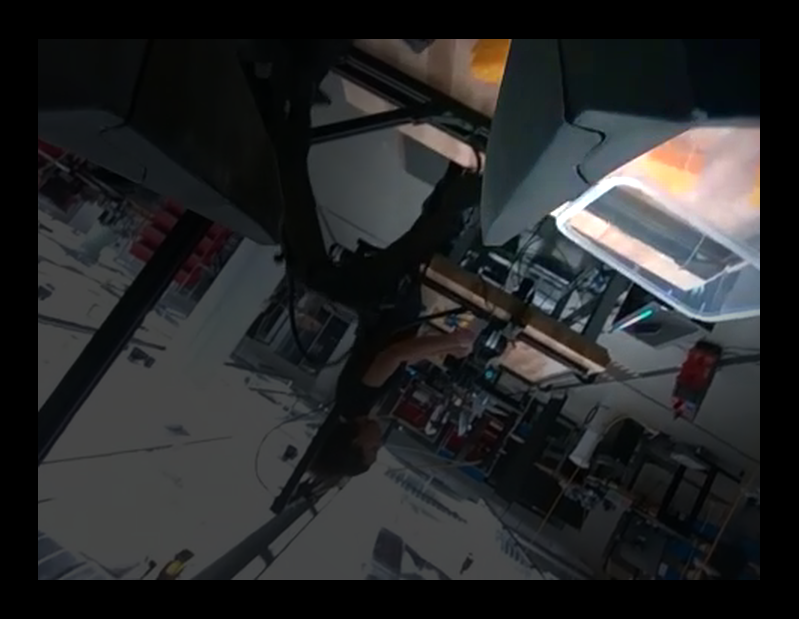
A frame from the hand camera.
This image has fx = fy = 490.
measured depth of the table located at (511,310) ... 1.79 meters
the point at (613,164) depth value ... 0.07 meters
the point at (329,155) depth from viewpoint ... 3.72 meters
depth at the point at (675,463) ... 5.08 meters
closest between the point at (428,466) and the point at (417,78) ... the point at (417,78)
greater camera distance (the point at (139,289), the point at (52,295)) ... the point at (52,295)
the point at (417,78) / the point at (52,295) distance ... 4.97 meters
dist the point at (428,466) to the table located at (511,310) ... 3.76 meters
